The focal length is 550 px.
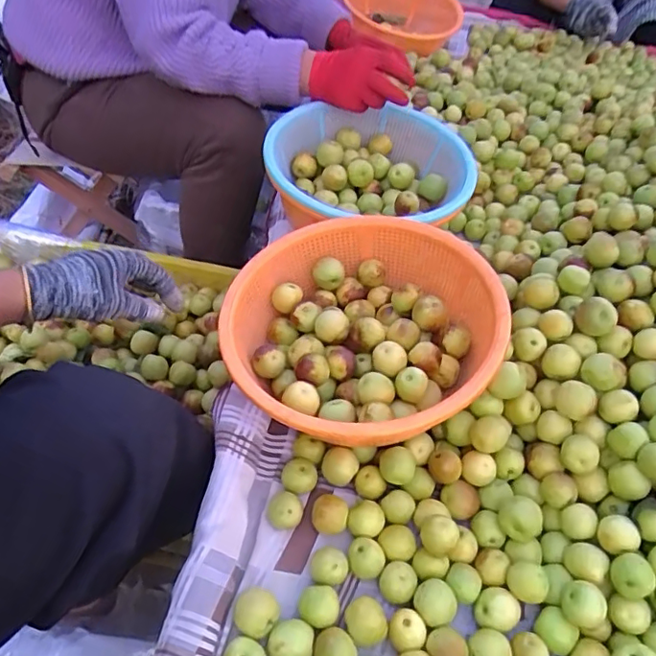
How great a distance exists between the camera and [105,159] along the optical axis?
100.3 centimetres

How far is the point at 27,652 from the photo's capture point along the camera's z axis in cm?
50.9

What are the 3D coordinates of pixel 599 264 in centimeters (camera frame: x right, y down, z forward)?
(29.5, -6.9, 60.0)

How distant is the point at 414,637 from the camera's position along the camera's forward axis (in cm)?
42.5

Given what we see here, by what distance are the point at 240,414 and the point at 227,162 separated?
0.480m

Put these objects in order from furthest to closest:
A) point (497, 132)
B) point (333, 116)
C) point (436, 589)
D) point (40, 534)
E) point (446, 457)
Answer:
point (497, 132), point (333, 116), point (446, 457), point (436, 589), point (40, 534)

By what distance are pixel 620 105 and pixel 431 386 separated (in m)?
0.686

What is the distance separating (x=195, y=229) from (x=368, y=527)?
2.141 ft

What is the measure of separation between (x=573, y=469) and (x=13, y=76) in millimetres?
1150

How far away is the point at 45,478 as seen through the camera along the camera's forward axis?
1.194ft

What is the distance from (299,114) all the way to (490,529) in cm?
59.8

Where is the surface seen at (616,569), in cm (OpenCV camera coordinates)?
(23.1, 19.4, 44.4)

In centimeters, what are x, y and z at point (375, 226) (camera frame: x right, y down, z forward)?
(5.4, -11.4, 62.5)

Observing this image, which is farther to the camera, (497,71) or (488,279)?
(497,71)

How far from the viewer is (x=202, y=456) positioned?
53.4cm

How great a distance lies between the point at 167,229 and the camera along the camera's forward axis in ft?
3.500

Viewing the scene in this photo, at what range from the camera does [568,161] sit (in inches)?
34.47

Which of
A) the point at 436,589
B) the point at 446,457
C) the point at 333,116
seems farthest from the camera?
the point at 333,116

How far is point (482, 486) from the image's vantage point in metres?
0.517

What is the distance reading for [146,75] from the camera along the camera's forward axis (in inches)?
34.60

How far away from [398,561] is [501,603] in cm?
8.7

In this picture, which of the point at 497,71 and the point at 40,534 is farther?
the point at 497,71

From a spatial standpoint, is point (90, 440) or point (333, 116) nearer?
point (90, 440)
